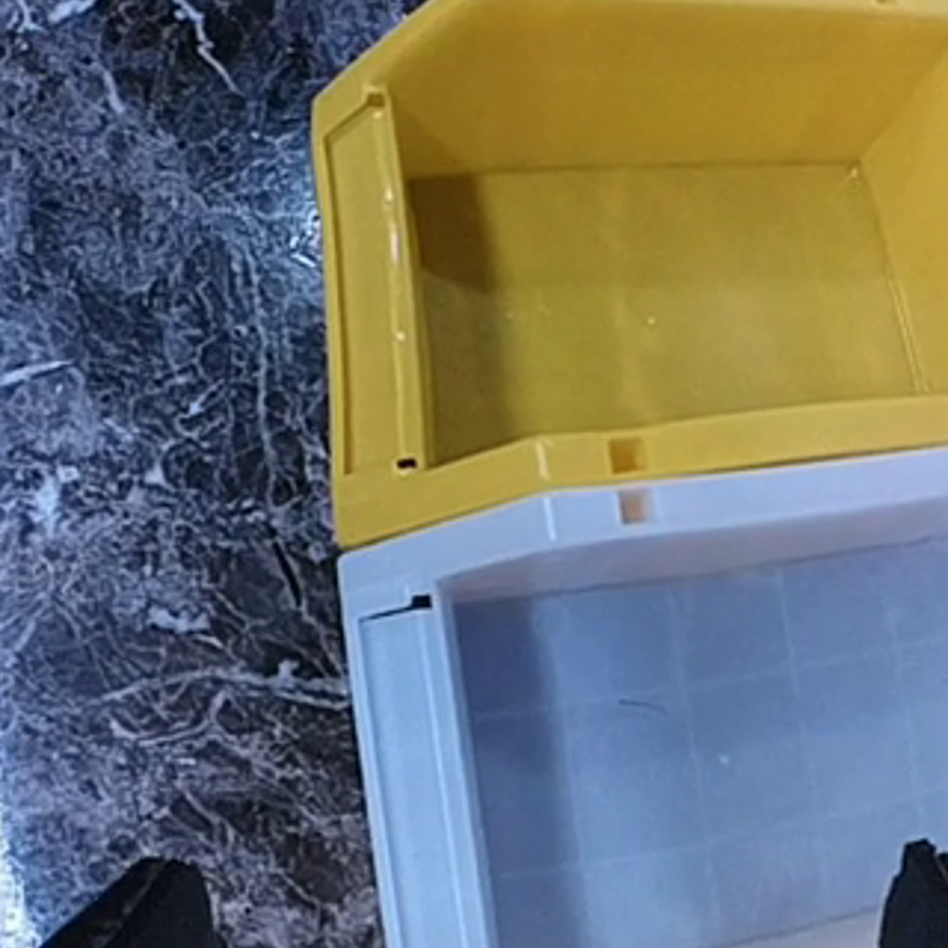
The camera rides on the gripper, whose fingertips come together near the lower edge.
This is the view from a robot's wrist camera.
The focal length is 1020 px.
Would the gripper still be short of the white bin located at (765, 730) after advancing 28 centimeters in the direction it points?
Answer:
No.
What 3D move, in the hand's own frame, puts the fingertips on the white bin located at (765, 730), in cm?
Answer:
right: 5.7, down: 9.7 and forward: 12.8
